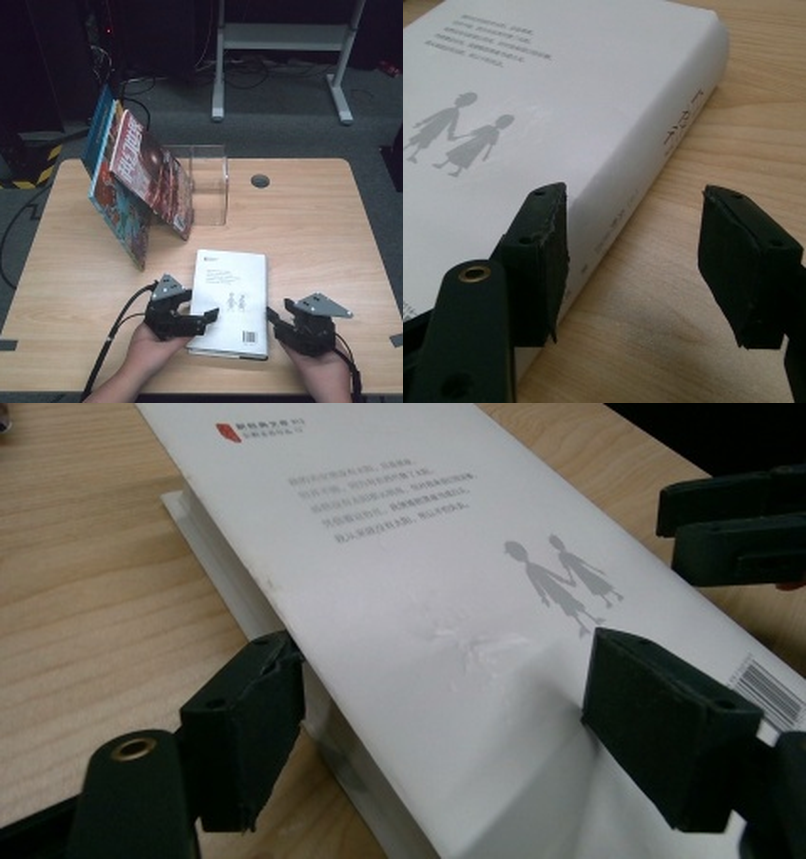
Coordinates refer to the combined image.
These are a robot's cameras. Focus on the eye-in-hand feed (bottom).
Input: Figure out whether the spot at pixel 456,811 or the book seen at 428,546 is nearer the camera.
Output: The spot at pixel 456,811.
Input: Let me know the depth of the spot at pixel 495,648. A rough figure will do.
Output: 0.10 metres.
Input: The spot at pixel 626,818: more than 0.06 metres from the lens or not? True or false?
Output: True.
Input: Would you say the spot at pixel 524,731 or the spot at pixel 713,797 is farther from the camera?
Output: The spot at pixel 524,731.
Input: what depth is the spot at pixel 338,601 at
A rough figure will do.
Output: 0.09 metres.
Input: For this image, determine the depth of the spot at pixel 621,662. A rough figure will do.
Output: 0.08 metres.
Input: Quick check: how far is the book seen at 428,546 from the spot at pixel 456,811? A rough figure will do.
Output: 0.07 metres.
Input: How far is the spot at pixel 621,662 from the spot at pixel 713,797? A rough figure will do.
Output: 0.03 metres.
